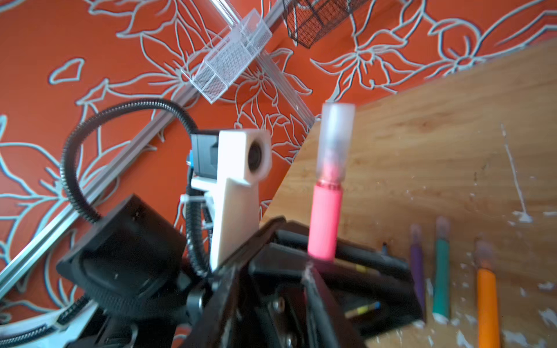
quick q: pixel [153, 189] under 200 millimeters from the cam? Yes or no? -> No.
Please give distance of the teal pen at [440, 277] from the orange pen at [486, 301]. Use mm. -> 43
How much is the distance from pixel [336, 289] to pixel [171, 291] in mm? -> 133
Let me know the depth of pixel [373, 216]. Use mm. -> 391
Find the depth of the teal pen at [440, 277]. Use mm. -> 257
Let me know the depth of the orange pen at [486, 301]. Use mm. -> 219
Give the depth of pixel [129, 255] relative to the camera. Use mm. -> 139
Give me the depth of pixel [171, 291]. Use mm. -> 158
